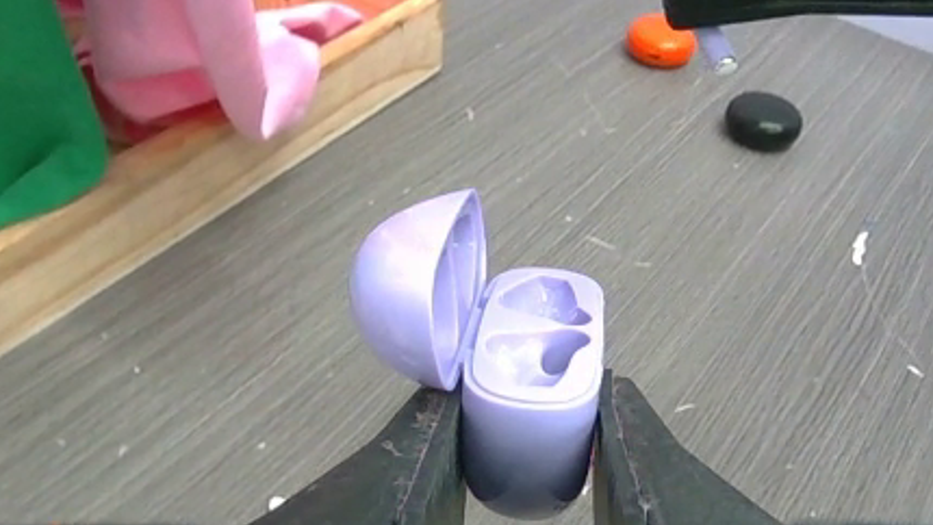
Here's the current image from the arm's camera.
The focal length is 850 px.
The estimated width of the black disc is 0.046 m.
Seen from the camera, the lilac charging case lies at a depth of 0.131 m.
Going straight from the lilac charging case seen at column 517, row 339 to the black disc seen at column 762, row 122 covers 0.442 m.
